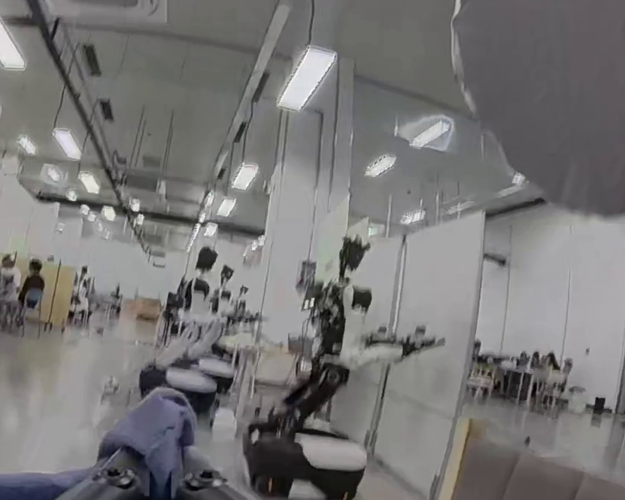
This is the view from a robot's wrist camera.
Tell me the distance between the camera and the surface at [382, 489]. [feet] Tell me briefly. Answer: It's roughly 8.4 ft from the lens.
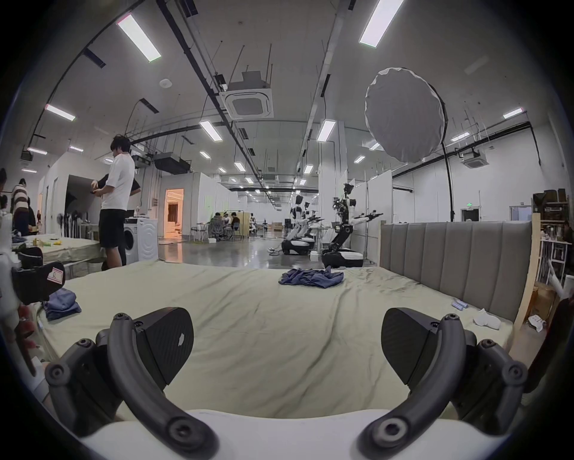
Tell me the distance between the camera and the surface at [423, 164]. [feet] Tell me briefly. Answer: It's roughly 19.1 ft from the lens.
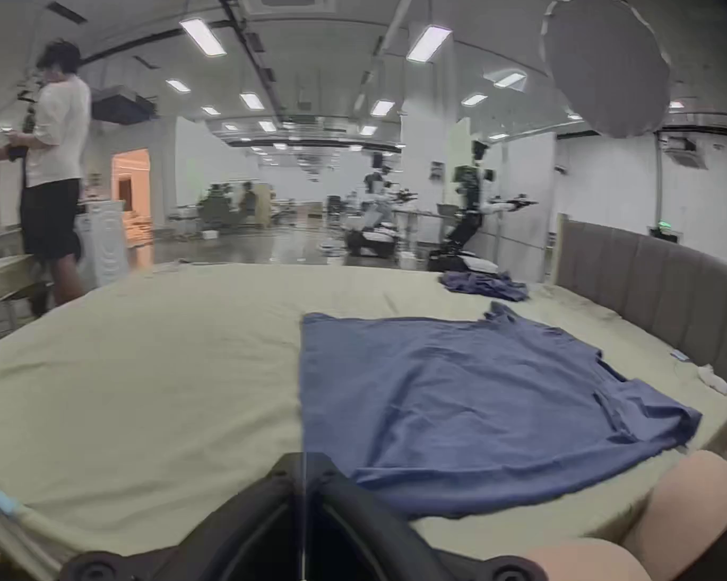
Tell me the distance between the camera and the surface at [436, 252]. [feet] Tell me briefly. Answer: It's roughly 10.2 ft from the lens.
